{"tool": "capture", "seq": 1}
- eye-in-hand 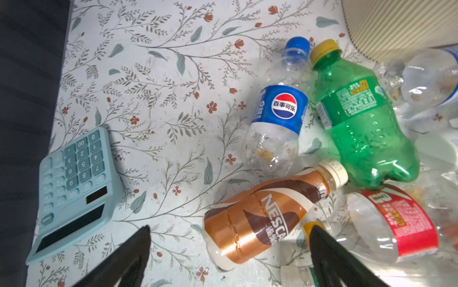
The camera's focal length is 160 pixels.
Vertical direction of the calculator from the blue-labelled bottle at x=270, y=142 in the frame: down
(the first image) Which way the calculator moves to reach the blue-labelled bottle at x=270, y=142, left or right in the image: right.
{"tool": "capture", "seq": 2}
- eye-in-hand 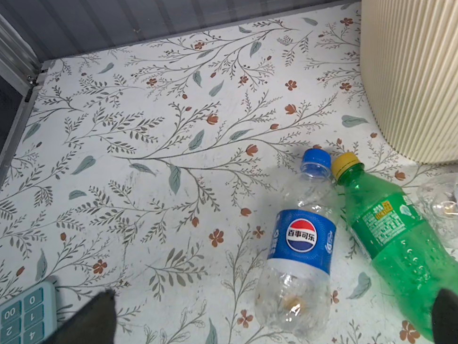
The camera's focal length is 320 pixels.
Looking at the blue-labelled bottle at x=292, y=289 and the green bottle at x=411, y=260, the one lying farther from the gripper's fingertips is the green bottle.
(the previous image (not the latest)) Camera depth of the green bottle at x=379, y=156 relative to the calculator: closer.
